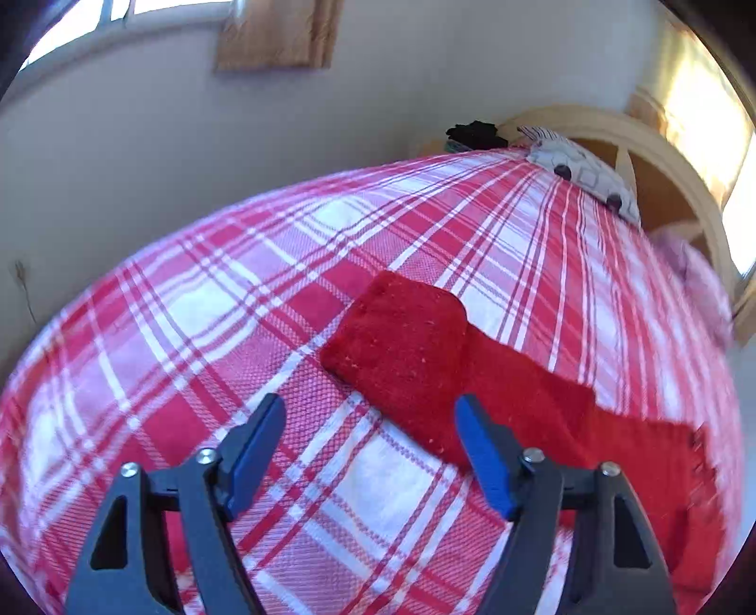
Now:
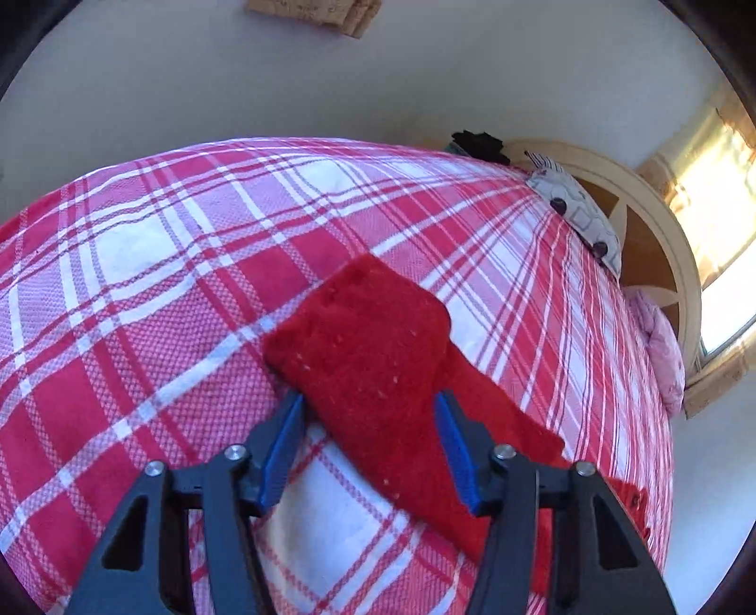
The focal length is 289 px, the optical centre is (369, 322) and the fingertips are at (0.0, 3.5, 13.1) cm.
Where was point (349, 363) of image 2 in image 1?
[386, 357]
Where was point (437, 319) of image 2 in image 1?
[454, 311]
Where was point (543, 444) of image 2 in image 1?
[577, 397]
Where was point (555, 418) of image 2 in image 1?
[588, 372]
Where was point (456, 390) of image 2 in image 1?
[480, 364]
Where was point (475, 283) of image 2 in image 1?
[486, 270]
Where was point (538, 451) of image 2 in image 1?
[572, 404]
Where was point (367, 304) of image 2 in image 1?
[392, 311]
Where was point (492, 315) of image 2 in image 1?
[506, 294]
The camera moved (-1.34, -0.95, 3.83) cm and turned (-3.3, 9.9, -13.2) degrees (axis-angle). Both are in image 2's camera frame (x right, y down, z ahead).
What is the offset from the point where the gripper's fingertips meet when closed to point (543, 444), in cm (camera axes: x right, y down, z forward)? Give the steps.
Same point in image 1: (577, 397)
Lens distortion: large, but it has little effect on this depth
Corrected for the turn = (577, 397) rotated by (3.3, -9.9, 13.2) degrees = (489, 409)
Parallax in x = 489 − 543 = -54 px
Pixels from centre = 489 − 369 = 120 px
Depth = (focal length × move right − pixels from centre × move ahead) ÷ parallax = (289 × (-1.34) − 120 × 3.83) ÷ (-54) = (-387.26 − 459.6) ÷ (-54) = -846.86 ÷ (-54) = 15.7 cm
Right of the camera ≈ 11.7 cm
Down from the camera ≈ 8.2 cm
From the fingertips = (right, down, depth) − fingertips = (11.7, 8.2, 15.7) − (0.0, 3.5, 13.1) = (11.7, 4.7, 2.6) cm
Between the fingers? no
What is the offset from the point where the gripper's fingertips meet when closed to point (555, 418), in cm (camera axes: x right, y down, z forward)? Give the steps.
Same point in image 1: (588, 372)
Lens distortion: too large to triangulate
Depth ≈ 20.6 cm
Right of the camera ≈ 16.3 cm
Down from the camera ≈ 8.5 cm
From the fingertips = (right, down, depth) − fingertips = (16.3, 8.5, 20.6) − (0.0, 3.5, 13.1) = (16.3, 5.0, 7.5) cm
Between the fingers? no
